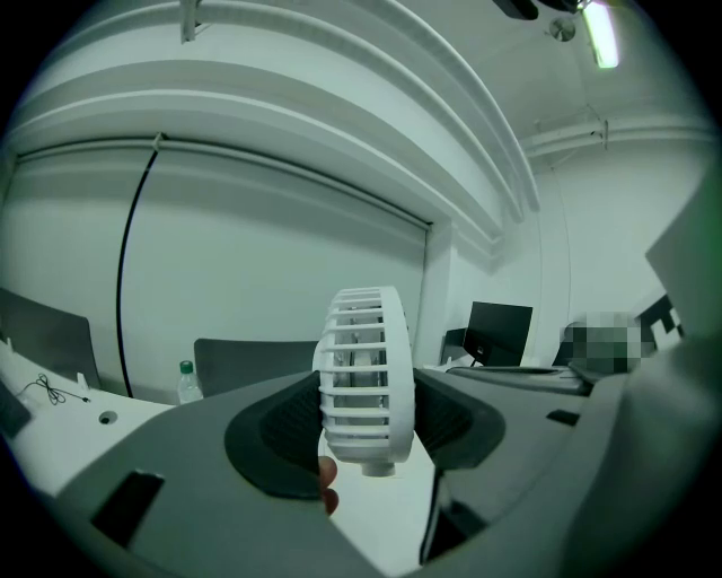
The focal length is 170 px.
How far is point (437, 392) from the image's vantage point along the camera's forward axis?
2.46 inches

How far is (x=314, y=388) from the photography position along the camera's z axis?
72mm

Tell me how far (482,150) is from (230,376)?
57.00 inches

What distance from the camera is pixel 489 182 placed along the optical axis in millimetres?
1358

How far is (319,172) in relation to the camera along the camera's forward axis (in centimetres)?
77.7

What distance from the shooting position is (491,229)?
149.5cm

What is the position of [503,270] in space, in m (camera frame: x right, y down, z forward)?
(1.504, -0.179, 1.534)

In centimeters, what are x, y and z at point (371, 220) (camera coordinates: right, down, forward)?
(4.7, -39.5, 97.5)

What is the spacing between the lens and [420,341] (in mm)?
1188

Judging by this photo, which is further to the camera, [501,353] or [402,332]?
[501,353]

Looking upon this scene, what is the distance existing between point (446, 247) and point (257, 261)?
3.759ft

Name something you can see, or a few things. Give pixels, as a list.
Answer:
- fan (363, 373)

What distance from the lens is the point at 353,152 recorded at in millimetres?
664

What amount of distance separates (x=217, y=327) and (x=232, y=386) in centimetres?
31.2

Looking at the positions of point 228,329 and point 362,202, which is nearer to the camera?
point 228,329

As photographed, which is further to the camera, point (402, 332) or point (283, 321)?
point (283, 321)

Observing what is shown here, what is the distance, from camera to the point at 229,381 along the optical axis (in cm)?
39.3

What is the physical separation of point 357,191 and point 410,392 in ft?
3.27
